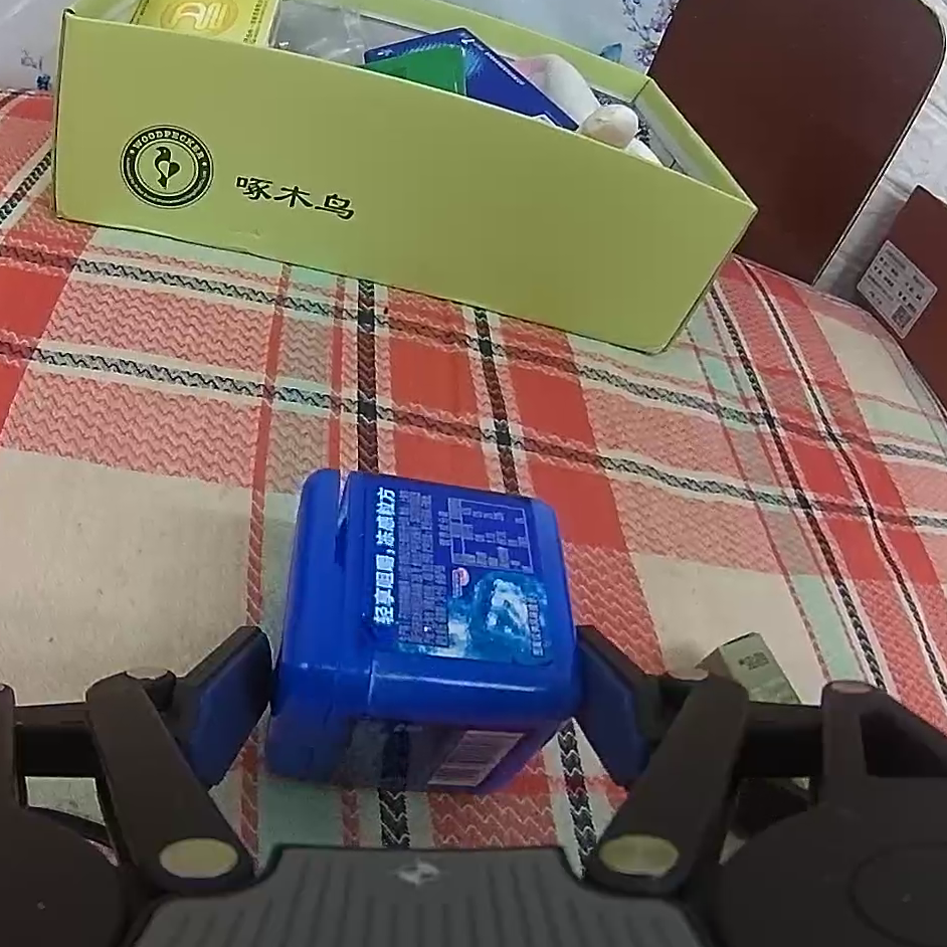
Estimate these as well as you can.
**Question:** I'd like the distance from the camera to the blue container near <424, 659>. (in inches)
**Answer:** About 5.2 inches.

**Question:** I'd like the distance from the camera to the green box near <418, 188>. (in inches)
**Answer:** About 10.5 inches.

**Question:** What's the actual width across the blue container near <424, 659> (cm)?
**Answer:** About 5.4 centimetres.

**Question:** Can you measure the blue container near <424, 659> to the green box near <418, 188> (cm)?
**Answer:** About 19.3 centimetres.

